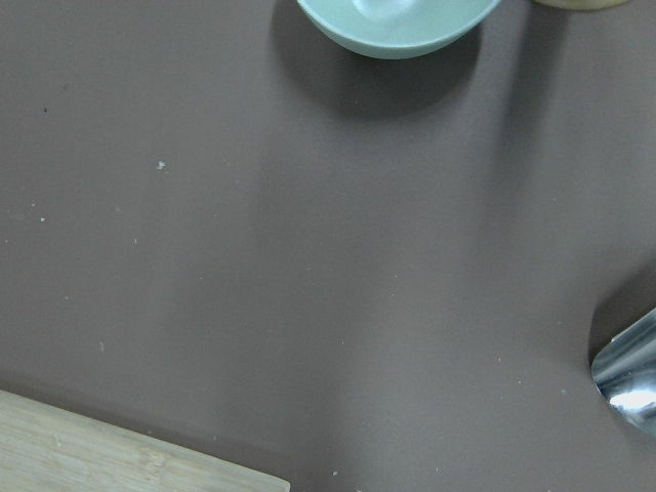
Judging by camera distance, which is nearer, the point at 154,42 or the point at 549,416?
the point at 549,416

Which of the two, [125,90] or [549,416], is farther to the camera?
[125,90]

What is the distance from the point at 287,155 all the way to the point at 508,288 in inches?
6.48

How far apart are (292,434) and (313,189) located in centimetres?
15.8

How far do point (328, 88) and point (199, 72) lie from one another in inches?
3.40

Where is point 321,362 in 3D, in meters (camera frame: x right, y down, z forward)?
(-0.005, 0.076, 0.304)

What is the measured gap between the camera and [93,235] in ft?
1.037

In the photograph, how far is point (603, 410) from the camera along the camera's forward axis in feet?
0.959

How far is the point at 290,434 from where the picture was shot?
0.999 feet

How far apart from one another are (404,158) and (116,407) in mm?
249

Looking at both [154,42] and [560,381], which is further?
[154,42]

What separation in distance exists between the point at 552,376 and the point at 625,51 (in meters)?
0.209

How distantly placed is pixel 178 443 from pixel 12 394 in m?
0.116

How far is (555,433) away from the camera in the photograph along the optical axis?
0.294m

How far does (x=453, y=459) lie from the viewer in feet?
0.976

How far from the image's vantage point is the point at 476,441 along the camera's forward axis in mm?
297

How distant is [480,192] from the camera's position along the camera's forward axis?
0.985 feet

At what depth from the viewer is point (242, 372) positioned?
0.308 metres

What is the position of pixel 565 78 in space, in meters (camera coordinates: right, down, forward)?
(0.149, -0.105, 0.298)

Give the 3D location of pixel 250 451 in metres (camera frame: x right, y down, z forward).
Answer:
(-0.051, 0.134, 0.306)

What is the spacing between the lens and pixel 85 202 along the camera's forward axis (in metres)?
0.317
